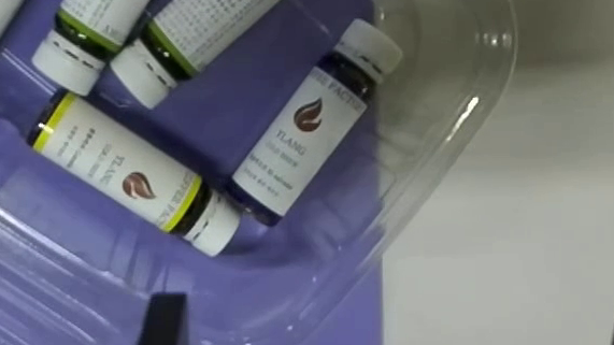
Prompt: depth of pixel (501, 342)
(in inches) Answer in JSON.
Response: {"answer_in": 13.4}

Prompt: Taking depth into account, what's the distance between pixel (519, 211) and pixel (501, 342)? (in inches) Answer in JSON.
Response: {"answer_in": 2.3}

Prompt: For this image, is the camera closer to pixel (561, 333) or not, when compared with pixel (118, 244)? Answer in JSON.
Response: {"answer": false}

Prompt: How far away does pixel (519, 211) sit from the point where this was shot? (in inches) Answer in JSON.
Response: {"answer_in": 12.9}

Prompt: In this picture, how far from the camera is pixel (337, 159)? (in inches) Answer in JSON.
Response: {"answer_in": 12.2}

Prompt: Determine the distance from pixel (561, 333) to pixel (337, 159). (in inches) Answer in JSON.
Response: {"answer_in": 5.0}

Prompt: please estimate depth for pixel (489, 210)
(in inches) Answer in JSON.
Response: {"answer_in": 12.8}

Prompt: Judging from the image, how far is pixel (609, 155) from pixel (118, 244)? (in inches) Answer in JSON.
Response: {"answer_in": 7.9}

